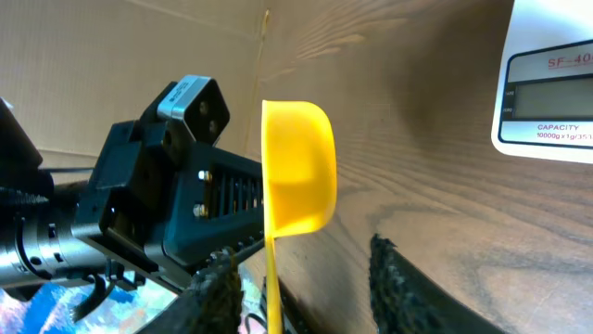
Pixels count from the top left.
1. which direction should the robot hand go, and how much, to face the scale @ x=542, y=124 straight on
Measure in inches.
Right: 5.7 inches, then up: 0.8 inches.
2. Along the viewing direction, how far away is the yellow plastic measuring spoon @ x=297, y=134 in inches?
Approx. 5.1 inches.
3. How far must the jaws travel forward to reach the level of the scale in inches?
Approx. 3.8 inches.
4. Which way should you move, and how far in each direction, so you point directly at the yellow plastic measuring spoon in inches?
Right: 0.1 inches, then up: 1.1 inches.
